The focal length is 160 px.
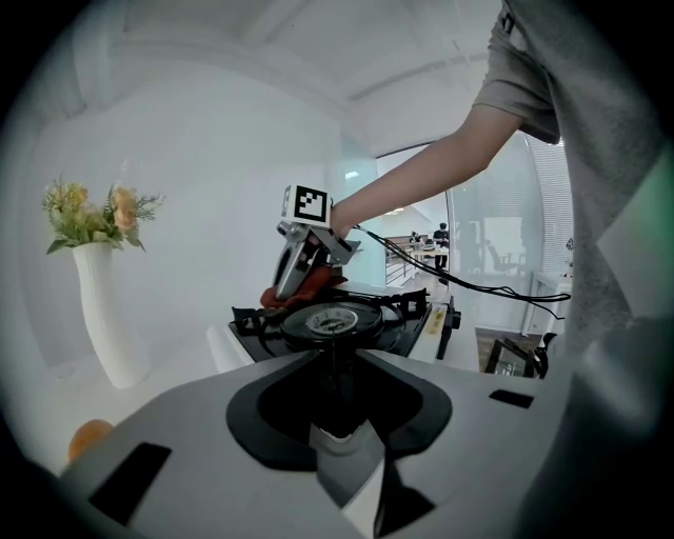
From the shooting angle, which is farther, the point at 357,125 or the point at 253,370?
the point at 357,125

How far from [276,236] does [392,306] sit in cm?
100.3

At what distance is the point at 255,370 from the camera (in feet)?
0.254

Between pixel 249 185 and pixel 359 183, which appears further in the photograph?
pixel 359 183

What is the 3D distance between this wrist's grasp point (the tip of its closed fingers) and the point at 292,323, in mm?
92

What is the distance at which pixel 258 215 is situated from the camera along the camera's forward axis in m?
0.933

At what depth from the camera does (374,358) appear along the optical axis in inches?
3.63

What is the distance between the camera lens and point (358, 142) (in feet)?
5.491

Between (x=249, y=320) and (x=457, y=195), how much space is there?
88.45 inches

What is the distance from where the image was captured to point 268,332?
0.177 metres

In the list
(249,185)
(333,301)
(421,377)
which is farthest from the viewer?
(249,185)

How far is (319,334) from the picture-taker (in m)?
0.153

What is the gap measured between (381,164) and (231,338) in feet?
8.692

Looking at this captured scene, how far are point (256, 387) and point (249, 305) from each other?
1001 mm

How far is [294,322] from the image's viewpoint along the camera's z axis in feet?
0.603

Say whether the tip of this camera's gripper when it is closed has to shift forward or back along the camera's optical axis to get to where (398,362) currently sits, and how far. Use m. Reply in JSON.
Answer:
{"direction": "back", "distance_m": 0.025}

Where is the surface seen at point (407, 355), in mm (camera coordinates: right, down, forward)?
(64, 74, 126)

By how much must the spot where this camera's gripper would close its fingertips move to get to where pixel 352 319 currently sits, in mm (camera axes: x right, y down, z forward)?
(11, 1, 68)

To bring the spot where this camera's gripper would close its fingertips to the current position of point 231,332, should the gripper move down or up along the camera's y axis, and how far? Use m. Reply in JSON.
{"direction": "down", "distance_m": 0.025}

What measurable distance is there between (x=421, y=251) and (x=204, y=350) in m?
4.383

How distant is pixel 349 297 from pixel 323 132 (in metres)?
1.751

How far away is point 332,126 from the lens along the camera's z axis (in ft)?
4.376

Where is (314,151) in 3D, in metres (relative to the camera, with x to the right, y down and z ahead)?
(-0.187, -1.079, 1.209)

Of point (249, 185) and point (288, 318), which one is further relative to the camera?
point (249, 185)

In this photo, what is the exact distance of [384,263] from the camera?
2.255 meters

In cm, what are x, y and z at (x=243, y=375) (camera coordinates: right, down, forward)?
(-5.0, 5.6, 7.0)

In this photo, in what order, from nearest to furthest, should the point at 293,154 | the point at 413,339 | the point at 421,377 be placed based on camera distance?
the point at 421,377 → the point at 413,339 → the point at 293,154
